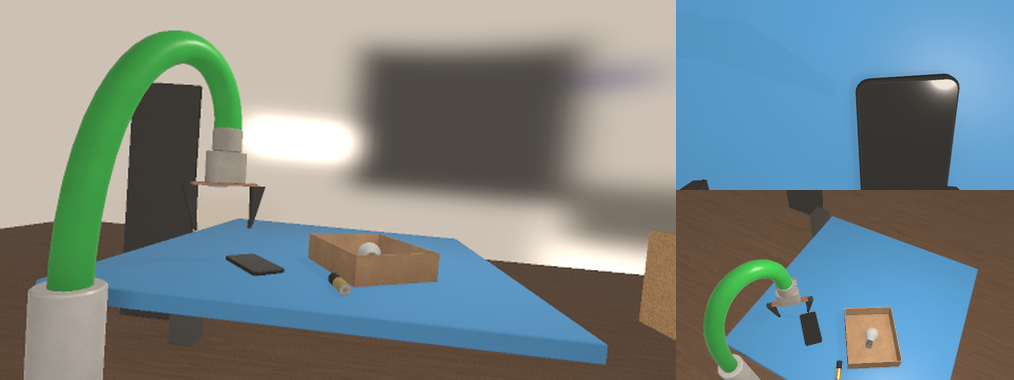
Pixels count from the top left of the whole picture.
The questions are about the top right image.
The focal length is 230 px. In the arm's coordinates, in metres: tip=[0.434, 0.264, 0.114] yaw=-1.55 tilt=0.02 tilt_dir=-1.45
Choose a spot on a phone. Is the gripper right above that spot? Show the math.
Phone: at (906, 131)
Going straight down, the gripper lands at: (831, 118)
Error right in the picture: about 0.054 m
Error up in the picture: about -0.006 m
Picture right, in the arm's axes = (cos(yaw), sin(yaw)) = (cos(-1.55), sin(-1.55)) = (0.021, -1.000)
Picture up, in the arm's axes = (-sin(yaw), cos(yaw)) = (1.000, 0.021)
Move = error right * picture right + error up * picture up = 0.054 * (0.021, -1.000) + (-0.006) * (1.000, 0.021) = (-0.005, -0.054) m
Goal = tip + move = (0.434, 0.264) + (-0.005, -0.054) = (0.429, 0.210) m
Distance to move = sqrt((-0.005)^2 + (-0.054)^2) = 0.054 m
Lined up (within 0.02 m)? 0.054 >= 0.02, so no
